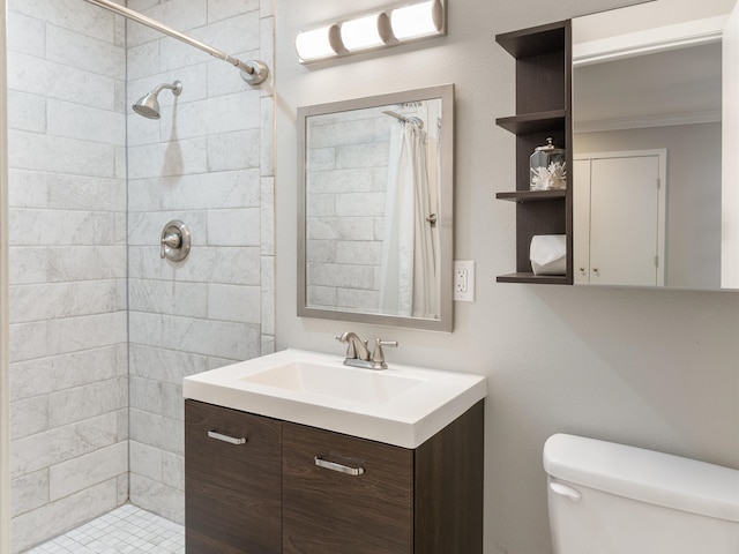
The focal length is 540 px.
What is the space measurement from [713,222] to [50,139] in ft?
8.27

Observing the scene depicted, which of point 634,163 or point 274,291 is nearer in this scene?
point 634,163

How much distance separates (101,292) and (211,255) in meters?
0.65

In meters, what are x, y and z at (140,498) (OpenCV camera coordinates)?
(-1.14, 1.10, 2.67)

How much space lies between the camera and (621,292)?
149 centimetres

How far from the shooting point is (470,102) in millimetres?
1704

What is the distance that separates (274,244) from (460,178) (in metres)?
0.82

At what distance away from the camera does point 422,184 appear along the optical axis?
1.79 m

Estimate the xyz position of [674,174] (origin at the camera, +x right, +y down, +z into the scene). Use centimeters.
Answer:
(76, -26, 134)

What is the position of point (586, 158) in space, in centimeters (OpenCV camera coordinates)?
(57, -31, 141)

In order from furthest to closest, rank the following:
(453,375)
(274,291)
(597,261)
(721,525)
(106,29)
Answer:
(106,29)
(274,291)
(453,375)
(597,261)
(721,525)

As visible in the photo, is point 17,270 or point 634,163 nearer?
point 634,163

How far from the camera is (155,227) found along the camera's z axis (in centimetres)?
254

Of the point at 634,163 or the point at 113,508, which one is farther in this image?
the point at 113,508

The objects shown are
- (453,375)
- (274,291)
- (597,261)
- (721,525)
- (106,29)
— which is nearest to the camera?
(721,525)

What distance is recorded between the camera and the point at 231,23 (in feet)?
7.41

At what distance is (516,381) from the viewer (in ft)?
5.41

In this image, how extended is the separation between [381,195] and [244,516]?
1.11m

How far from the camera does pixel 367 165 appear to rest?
1900 millimetres

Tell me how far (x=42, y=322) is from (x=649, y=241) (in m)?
2.39

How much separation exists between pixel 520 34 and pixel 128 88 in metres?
2.01

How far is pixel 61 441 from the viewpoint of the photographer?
244 cm

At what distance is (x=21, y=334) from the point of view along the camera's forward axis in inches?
90.4
